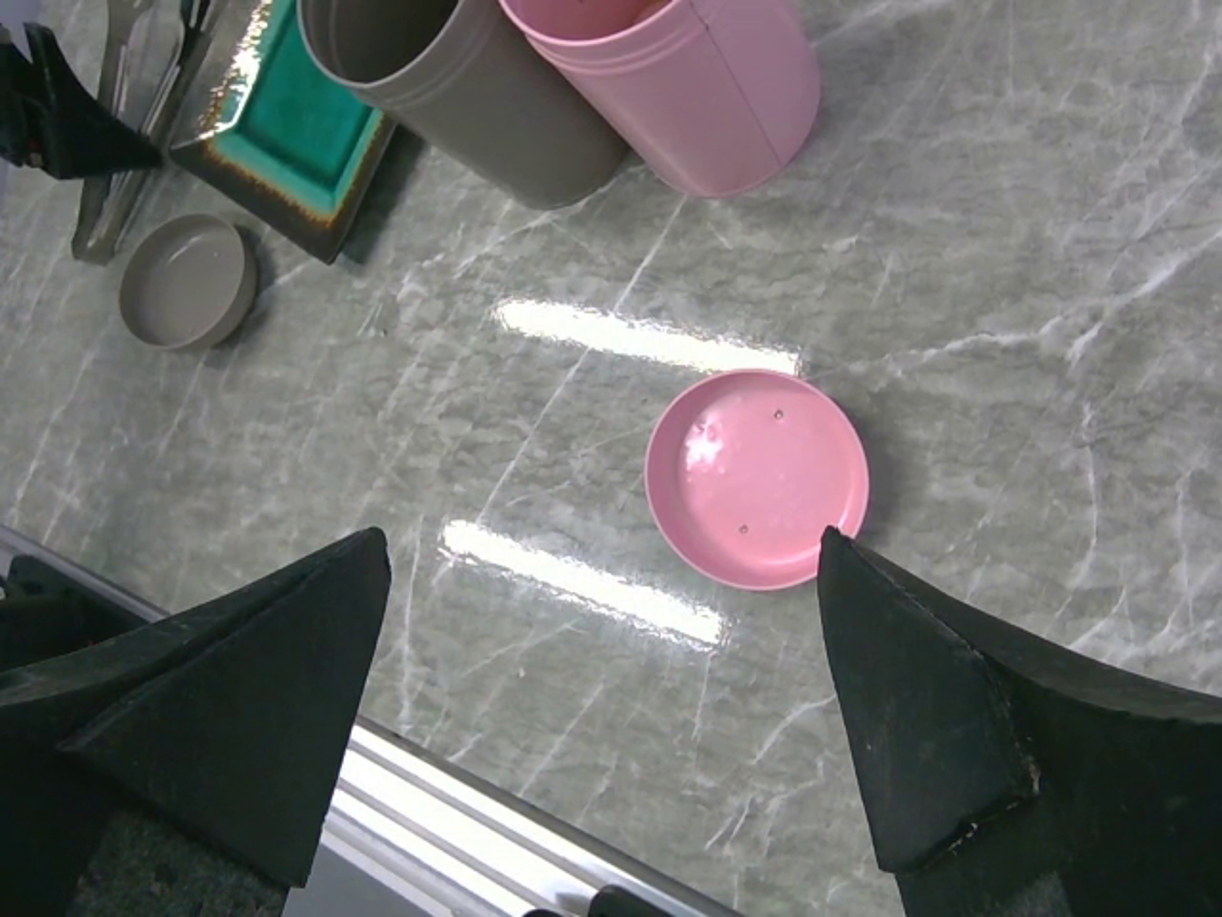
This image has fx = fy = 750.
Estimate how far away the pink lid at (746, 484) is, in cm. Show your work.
Physical span ≈ 11.1 cm
Edge pixels: (676, 553), (833, 402)
Span in the image = √((833 - 676)² + (553 - 402)²) = 218 px
Depth = focal length × physical span / span in the image = 750 × 11.1 / 218 = 38.2 cm
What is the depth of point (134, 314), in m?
0.57
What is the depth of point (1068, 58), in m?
0.35
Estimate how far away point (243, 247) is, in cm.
55.7
